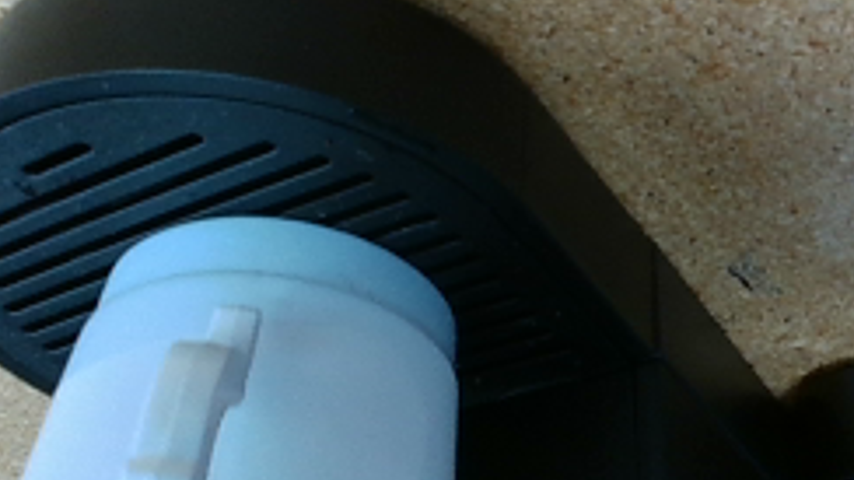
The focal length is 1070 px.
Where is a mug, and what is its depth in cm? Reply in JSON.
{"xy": [239, 436], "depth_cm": 15.0}
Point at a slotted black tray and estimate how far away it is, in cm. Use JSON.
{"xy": [257, 155], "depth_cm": 16.1}
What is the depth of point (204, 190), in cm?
16.8
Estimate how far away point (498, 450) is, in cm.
20.8
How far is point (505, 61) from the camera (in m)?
0.183
